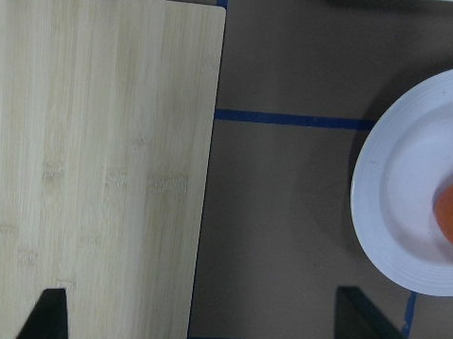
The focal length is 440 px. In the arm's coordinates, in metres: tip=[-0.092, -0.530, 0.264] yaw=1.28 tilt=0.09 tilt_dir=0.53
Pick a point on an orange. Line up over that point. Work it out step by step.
Orange: at (450, 202)
Spot straight below the gripper: (159, 160)
Gap right in the picture: about 0.281 m
Gap up in the picture: about -0.045 m
Picture right, in the arm's axes = (cos(yaw), sin(yaw)) = (cos(1.28), sin(1.28)) = (0.287, 0.958)
Picture up, in the arm's axes = (-sin(yaw), cos(yaw)) = (-0.958, 0.287)
Move = gap right * picture right + gap up * picture up = 0.281 * (0.287, 0.958) + (-0.045) * (-0.958, 0.287) = (0.124, 0.256) m
New position = tip + move = (-0.092, -0.530) + (0.124, 0.256) = (0.032, -0.274) m
Distance to move = sqrt(0.124^2 + 0.256^2) = 0.284 m
Lined up before moving (within 0.02 m)? 0.284 >= 0.02, so no
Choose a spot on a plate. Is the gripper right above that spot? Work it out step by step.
Plate: at (410, 160)
Spot straight below the gripper: (159, 160)
Gap right in the picture: about 0.241 m
Gap up in the picture: about -0.004 m
Picture right, in the arm's axes = (cos(yaw), sin(yaw)) = (cos(1.28), sin(1.28)) = (0.287, 0.958)
Picture up, in the arm's axes = (-sin(yaw), cos(yaw)) = (-0.958, 0.287)
Move = gap right * picture right + gap up * picture up = 0.241 * (0.287, 0.958) + (-0.004) * (-0.958, 0.287) = (0.073, 0.230) m
New position = tip + move = (-0.092, -0.530) + (0.073, 0.230) = (-0.019, -0.300) m
Distance to move = sqrt(0.073^2 + 0.230^2) = 0.241 m
Lined up (within 0.02 m)? 0.241 >= 0.02, so no
